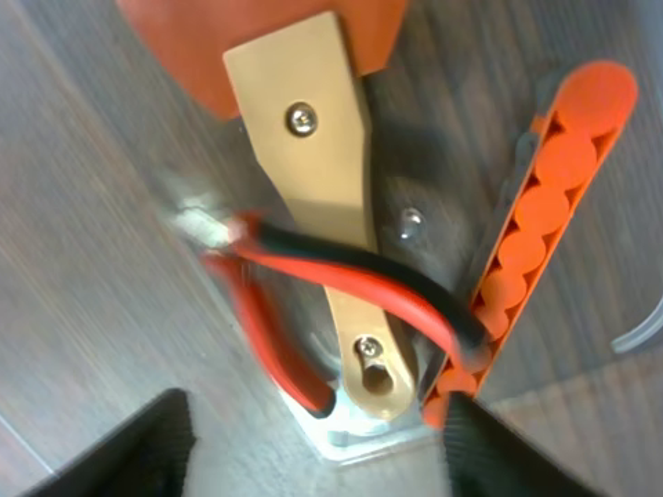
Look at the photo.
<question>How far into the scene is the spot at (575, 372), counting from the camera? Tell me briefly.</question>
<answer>I'd say 17.3 cm.</answer>
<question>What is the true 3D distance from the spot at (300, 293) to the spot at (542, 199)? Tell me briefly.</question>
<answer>8.9 cm</answer>
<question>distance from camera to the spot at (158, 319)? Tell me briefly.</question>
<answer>About 18.3 cm from the camera.</answer>
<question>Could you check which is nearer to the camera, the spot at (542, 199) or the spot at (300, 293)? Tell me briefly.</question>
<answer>The spot at (542, 199) sits closer.</answer>
